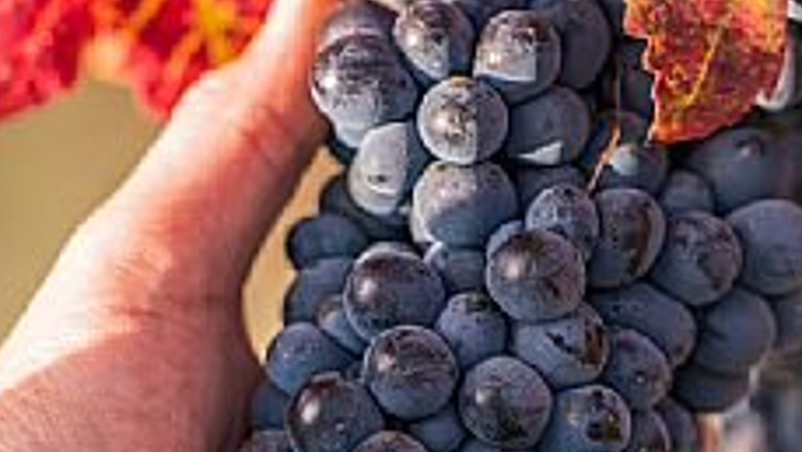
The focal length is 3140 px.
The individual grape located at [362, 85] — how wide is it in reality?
Something like 0.7 inches.
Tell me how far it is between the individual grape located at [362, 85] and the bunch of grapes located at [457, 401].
The distance is about 2.2 inches.
